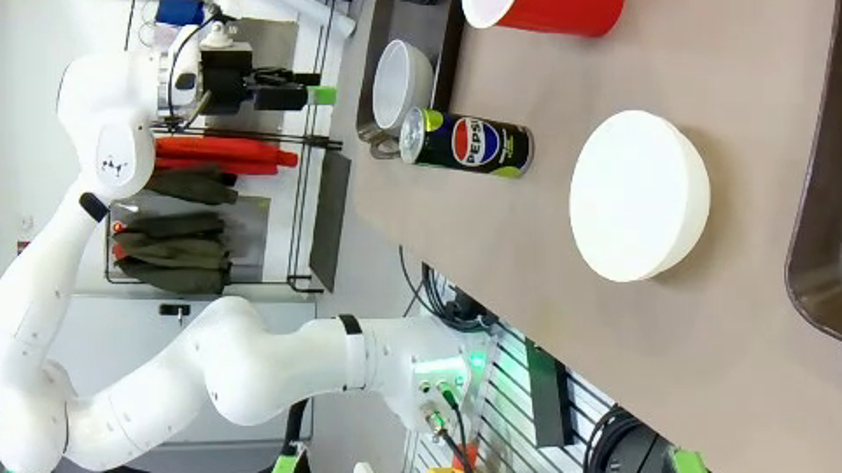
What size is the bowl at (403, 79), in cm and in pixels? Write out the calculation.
Real size ≈ 11.3 cm
Edge pixels: (395, 134), (410, 44)
Apparent size = √((410 − 395)² + (134 − 44)²) = 91 px
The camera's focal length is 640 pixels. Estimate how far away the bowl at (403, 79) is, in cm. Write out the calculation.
Distance from the camera = focal length × real size ÷ apparent size = 640 × 11.3 ÷ 91 = 79.5 cm
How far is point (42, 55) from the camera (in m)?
2.871
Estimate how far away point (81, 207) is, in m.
0.655
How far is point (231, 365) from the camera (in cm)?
78.3
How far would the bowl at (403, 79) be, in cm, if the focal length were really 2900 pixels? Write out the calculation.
Distance from the camera = focal length × real size ÷ apparent size = 2900 × 11.3 ÷ 91 = 360.1 cm
